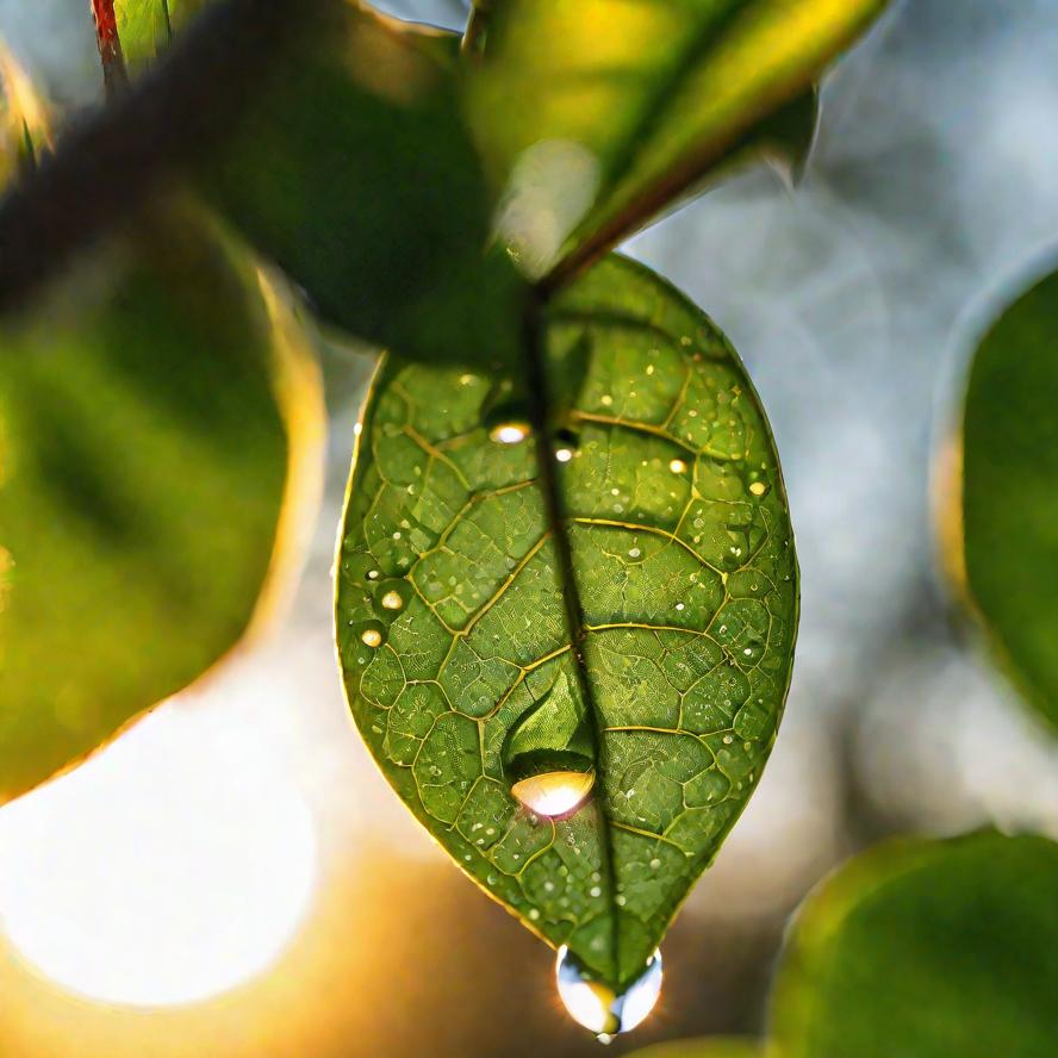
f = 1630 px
how far the glistening water bead seen at <604, 1000> from the green leaf seen at <636, 610> 1.8 centimetres
width of the green leaf seen at <636, 610>? 2.0 centimetres
Figure out the length of the green leaf seen at <636, 610>. 3.1 centimetres
